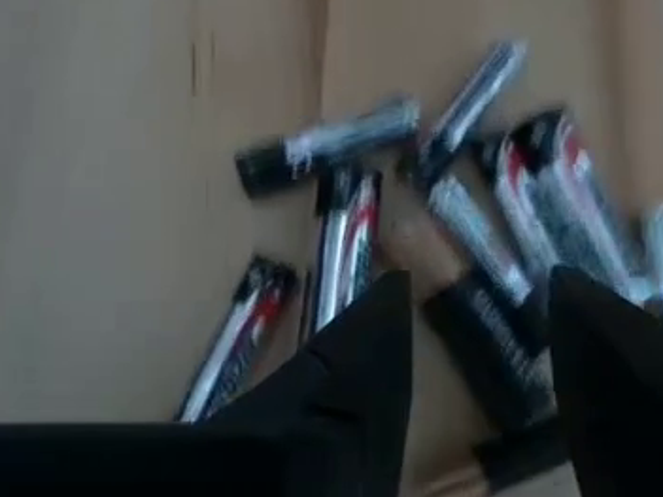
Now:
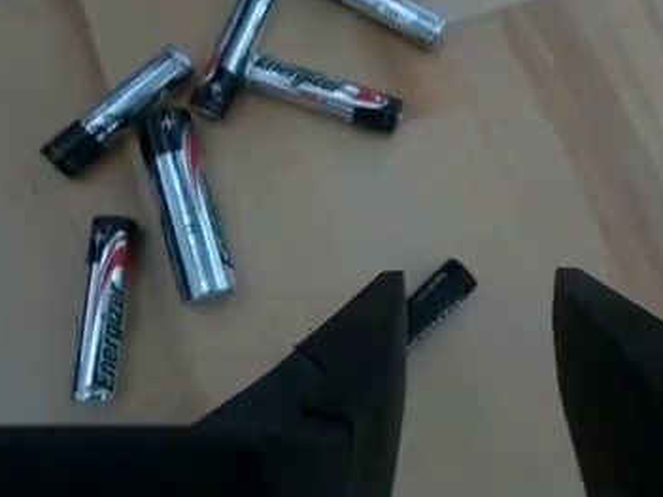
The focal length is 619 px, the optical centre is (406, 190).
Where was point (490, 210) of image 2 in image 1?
out of view
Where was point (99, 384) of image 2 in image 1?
hidden
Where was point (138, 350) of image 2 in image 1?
hidden
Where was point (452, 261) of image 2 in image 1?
hidden
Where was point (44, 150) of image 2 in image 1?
[238, 160]
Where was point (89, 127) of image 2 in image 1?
[290, 155]
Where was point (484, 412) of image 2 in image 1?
out of view
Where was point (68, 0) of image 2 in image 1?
[315, 9]
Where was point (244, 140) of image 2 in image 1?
[435, 225]
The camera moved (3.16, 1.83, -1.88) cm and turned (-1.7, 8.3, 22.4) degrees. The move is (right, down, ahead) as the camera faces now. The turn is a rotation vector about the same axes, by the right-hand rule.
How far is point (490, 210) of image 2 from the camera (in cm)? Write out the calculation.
Same point in image 1: out of view, so can't triangulate
Depth ≈ 17.1 cm
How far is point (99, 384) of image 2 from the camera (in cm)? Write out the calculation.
Same point in image 1: hidden, so can't triangulate
Depth ≈ 13.8 cm
